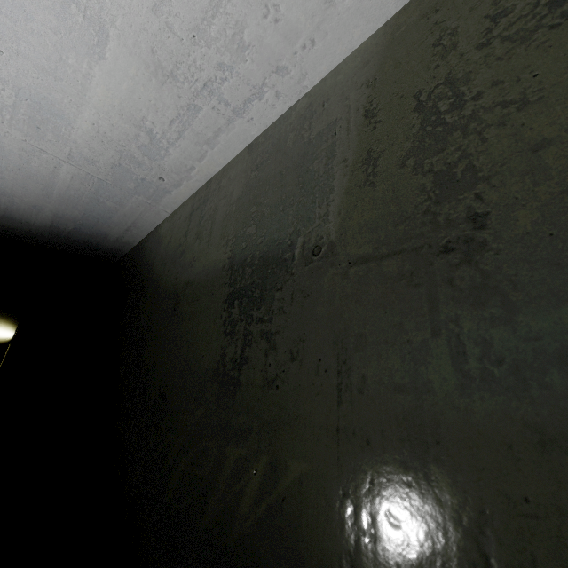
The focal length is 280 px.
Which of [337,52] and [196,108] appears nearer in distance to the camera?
[337,52]

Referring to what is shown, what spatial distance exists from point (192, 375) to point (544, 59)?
1.52 metres

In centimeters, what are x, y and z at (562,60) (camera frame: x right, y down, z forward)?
(61, -49, 63)

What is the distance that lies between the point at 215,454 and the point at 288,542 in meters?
0.40

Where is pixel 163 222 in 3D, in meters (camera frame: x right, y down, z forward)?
(-1.02, -0.53, 2.42)

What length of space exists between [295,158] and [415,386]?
3.44ft

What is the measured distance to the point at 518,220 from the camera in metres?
0.59

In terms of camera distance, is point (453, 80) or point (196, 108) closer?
point (453, 80)

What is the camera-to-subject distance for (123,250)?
3.04 m

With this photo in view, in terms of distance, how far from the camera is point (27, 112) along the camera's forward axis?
1597 mm

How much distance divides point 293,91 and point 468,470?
1604 mm

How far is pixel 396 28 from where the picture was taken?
3.49 ft

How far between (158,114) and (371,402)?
1756mm

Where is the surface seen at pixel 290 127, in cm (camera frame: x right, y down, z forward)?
(3, -77, 139)

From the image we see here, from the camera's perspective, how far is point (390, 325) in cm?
71

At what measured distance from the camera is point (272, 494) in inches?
31.1

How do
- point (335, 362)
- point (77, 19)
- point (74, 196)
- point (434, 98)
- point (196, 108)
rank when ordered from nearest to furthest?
point (335, 362)
point (434, 98)
point (77, 19)
point (196, 108)
point (74, 196)

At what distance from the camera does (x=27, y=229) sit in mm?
2750

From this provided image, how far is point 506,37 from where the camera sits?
737 millimetres

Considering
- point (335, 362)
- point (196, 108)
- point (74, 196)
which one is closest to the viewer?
point (335, 362)

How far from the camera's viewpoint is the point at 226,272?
1377 mm

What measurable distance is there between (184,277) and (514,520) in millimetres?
1656

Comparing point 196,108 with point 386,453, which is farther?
point 196,108
